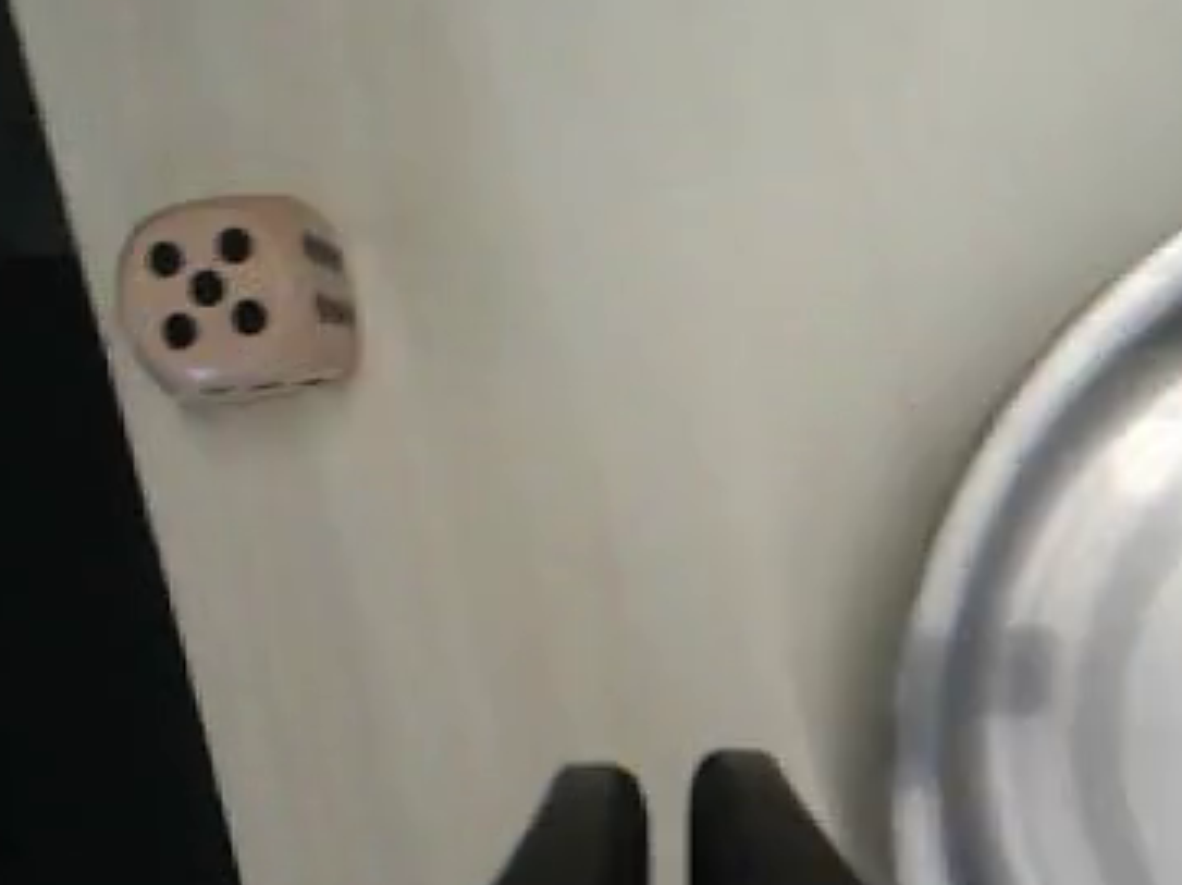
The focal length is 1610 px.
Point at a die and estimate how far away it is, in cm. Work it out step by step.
Pixel: (236, 305)
Edges: (122, 313), (348, 281)
Size in pixels = √((348 - 122)² + (313 - 281)²) = 228 px
Physical size ≈ 3.7 cm
Distance = focal length · physical size / size in pixels = 1610 · 3.7 / 228 = 26.1 cm
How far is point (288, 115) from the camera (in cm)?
27.7
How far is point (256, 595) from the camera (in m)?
0.278
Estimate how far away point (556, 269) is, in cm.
27.1
